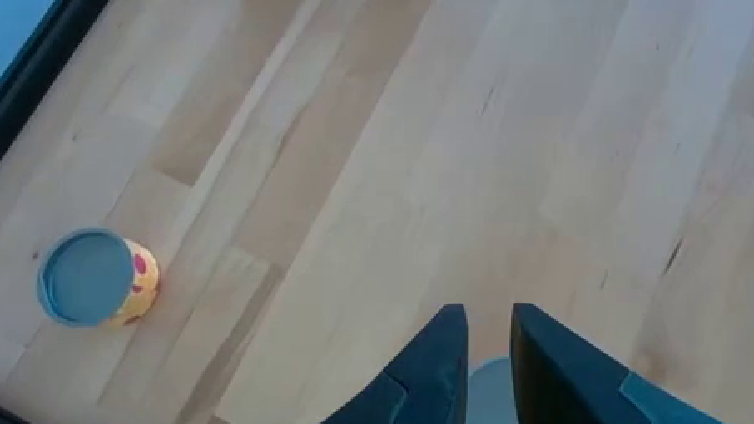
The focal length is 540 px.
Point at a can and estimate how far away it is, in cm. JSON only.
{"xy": [99, 273], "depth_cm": 35.1}
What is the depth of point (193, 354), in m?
0.367
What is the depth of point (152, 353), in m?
0.369
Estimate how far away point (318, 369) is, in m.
0.363
